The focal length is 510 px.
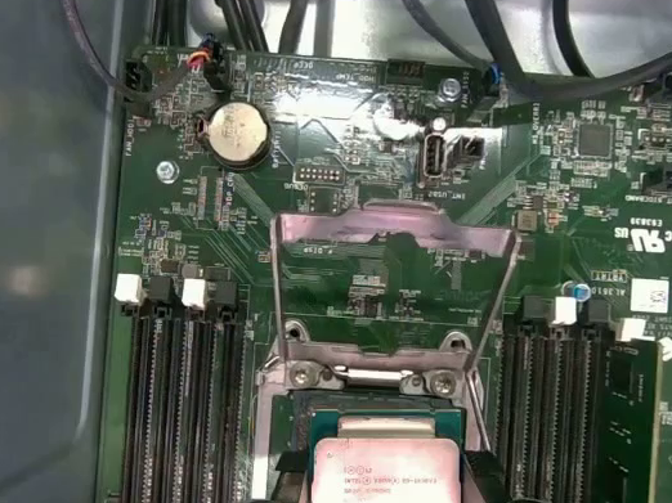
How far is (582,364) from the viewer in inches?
6.55

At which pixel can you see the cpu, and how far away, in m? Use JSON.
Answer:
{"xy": [384, 493], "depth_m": 0.138}

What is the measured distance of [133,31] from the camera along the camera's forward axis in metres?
0.184

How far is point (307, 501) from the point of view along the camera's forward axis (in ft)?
0.436

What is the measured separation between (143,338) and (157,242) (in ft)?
0.108

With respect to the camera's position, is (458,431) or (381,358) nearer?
(458,431)

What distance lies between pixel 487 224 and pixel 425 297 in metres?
0.033

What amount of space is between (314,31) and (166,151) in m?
0.072

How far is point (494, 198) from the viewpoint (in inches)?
6.92

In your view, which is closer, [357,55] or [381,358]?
[381,358]

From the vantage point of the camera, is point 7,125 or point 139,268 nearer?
point 7,125

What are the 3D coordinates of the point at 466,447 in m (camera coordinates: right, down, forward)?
(0.044, 0.067, 0.168)

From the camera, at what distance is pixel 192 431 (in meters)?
0.171

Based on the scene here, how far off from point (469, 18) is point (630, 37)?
0.062 meters

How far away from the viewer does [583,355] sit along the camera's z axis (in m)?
0.166

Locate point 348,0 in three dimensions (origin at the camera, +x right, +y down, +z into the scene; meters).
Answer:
(0.005, -0.095, 0.196)

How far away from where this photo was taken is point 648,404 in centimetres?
13.9

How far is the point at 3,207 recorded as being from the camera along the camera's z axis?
0.126 m
